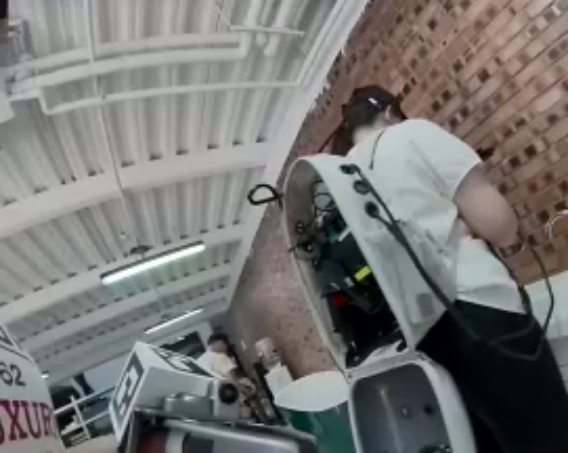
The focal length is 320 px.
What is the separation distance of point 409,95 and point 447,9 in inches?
18.33

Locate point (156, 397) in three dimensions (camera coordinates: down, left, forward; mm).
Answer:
(131, 112, 243)

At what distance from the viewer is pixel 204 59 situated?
2062mm

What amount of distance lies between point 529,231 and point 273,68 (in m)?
2.376

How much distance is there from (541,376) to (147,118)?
3120mm

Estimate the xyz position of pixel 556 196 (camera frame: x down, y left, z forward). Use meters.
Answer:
(-0.174, -1.006, 0.927)

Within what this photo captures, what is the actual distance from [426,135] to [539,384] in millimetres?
604

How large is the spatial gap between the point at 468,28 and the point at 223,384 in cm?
159.7

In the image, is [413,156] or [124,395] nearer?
[124,395]

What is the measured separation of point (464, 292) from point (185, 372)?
0.504 m

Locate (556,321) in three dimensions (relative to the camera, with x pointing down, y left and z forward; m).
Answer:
(0.210, -0.651, 0.550)

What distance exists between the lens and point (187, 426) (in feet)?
0.647

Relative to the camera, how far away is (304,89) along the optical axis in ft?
7.976

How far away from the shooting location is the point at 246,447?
170mm

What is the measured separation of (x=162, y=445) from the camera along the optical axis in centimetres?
20.6

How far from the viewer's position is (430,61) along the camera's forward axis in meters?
1.407

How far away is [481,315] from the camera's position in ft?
1.636

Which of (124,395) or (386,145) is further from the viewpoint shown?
(386,145)

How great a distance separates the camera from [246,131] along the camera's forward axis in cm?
333.6

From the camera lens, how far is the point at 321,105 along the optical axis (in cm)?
236.9
